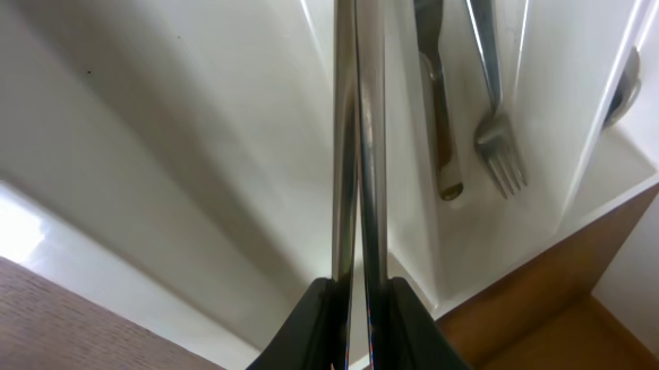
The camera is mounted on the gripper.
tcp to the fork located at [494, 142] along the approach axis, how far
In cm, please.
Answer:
About 14.1 centimeters, forward only.
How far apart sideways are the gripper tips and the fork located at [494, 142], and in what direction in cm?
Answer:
8.2 centimeters to the right, approximately.
